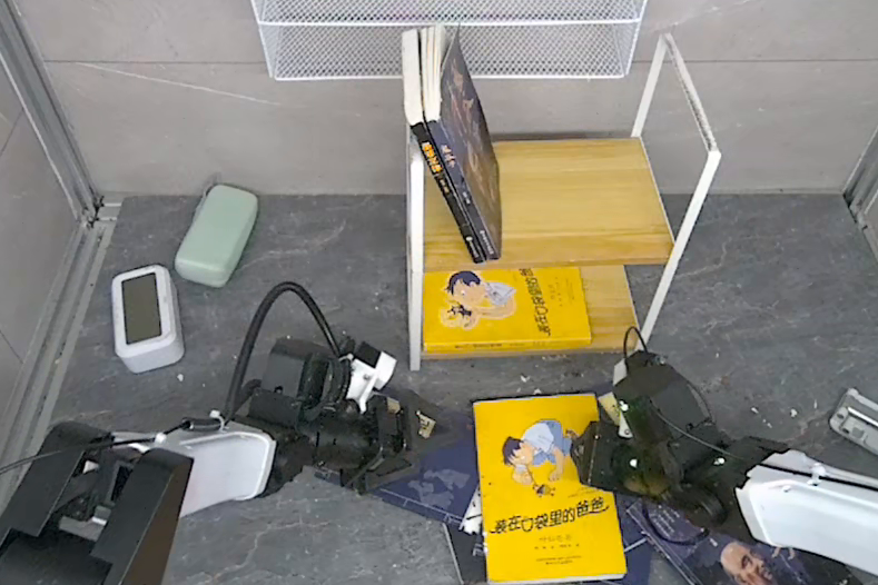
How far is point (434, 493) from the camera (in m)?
0.909
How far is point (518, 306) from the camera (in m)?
1.045
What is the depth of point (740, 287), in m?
1.133
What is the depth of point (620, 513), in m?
0.868
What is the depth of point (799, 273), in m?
1.151
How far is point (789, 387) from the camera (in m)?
1.026
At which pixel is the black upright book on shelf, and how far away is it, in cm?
(442, 93), 75.4 cm
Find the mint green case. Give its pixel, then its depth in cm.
(215, 238), 115.4 cm
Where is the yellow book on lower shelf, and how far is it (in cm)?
(514, 306), 104.3 cm
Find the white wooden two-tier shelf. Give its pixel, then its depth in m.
(592, 205), 0.936 m
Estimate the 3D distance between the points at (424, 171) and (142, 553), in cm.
41.9
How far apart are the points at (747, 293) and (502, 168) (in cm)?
41.0
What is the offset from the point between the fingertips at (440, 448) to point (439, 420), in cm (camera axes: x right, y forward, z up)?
-0.1, -4.3, 3.9
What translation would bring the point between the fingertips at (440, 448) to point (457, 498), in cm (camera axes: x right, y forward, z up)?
2.0, 0.2, -5.6
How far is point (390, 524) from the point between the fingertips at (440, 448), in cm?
10.6
